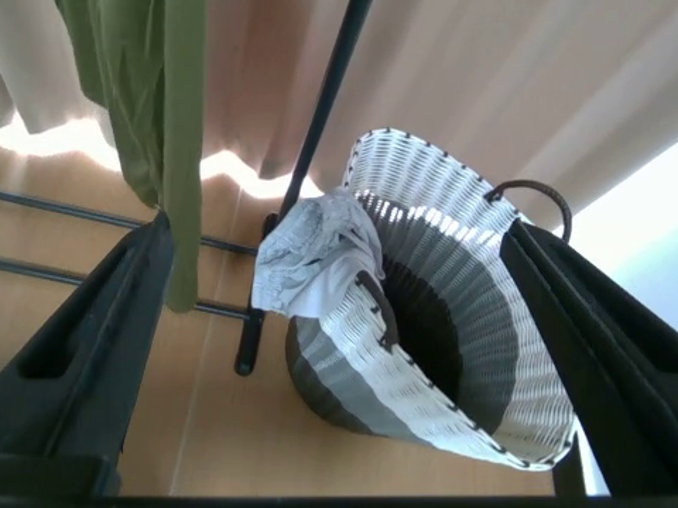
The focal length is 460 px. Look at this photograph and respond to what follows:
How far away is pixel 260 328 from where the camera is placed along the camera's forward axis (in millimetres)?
950

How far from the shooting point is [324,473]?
893 millimetres

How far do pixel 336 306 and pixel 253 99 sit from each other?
0.56m

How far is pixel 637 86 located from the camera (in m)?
0.91

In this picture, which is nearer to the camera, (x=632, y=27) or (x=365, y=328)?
(x=365, y=328)

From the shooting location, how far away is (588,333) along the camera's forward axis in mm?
136

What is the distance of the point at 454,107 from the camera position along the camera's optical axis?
37.47 inches

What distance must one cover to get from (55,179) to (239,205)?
39.8 centimetres

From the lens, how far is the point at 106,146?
3.342 ft

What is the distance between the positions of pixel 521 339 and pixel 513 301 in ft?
0.21

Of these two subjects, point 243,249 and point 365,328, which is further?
point 243,249

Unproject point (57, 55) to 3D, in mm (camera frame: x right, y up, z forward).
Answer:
(-545, 385, 844)

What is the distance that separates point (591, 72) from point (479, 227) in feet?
1.41

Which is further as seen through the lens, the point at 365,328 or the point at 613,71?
the point at 613,71

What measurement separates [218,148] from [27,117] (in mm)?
413

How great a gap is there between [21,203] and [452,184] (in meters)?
0.85

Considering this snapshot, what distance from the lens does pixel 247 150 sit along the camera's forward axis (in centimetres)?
107.5

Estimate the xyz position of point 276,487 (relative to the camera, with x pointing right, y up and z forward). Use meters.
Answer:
(-0.119, -0.443, 0.857)

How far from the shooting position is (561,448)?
23.59 inches

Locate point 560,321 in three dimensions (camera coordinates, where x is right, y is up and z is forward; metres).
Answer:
(0.070, -0.021, 0.150)

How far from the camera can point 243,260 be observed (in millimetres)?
1015
